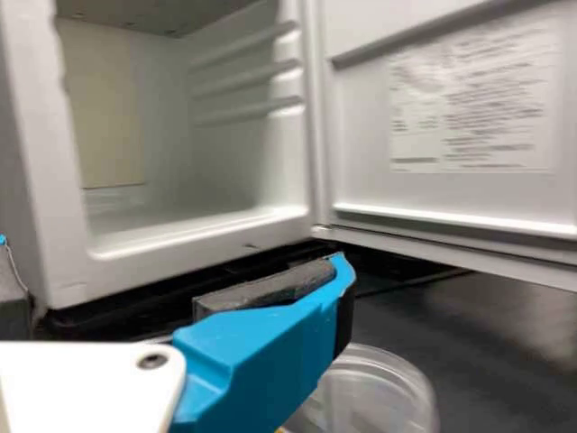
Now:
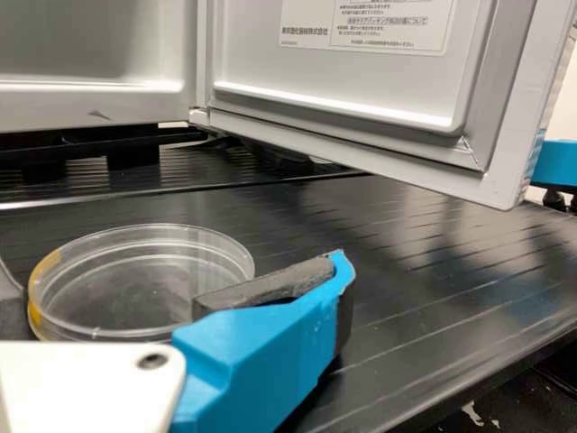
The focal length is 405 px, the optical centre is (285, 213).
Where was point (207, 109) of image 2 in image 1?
[329, 226]
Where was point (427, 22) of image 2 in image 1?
[532, 147]
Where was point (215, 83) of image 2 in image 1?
[335, 205]
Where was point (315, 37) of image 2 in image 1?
[424, 164]
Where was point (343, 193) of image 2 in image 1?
[472, 292]
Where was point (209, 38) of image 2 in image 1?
[327, 170]
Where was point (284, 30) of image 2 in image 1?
[395, 160]
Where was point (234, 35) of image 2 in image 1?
[349, 166]
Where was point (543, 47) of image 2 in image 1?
out of view
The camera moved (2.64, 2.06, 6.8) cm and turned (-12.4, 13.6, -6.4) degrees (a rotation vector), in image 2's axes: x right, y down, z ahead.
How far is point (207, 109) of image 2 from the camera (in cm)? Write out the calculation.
Same point in image 1: (329, 226)
Lens distortion: small
Corrected for the turn = (329, 226) rotated by (12.4, -13.6, 6.4) degrees = (235, 137)
Disparity in x = 235 - 207 = 28 px
Pixels from centre = 235 - 285 = -50 px
Depth = (focal length * move right - pixels from centre * move ahead) / disparity = (405 * 2.64 - (-50) * 6.8) / 28 = (1069.2 - (-340)) / 28 = 1409.2 / 28 = 50.3 cm
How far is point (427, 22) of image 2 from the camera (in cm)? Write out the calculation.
Same point in image 1: (532, 147)
Lens distortion: small
Corrected for the turn = (532, 147) rotated by (12.4, -13.6, 6.4) degrees = (433, 87)
Disparity in y = 87 - 22 = 65 px
Pixels from centre = 87 - 213 = -126 px
Depth = (focal length * move down - pixels from centre * move ahead) / disparity = (405 * 2.06 - (-126) * 6.8) / 65 = (834.3 - (-856.8)) / 65 = 1691.1 / 65 = 26.0 cm
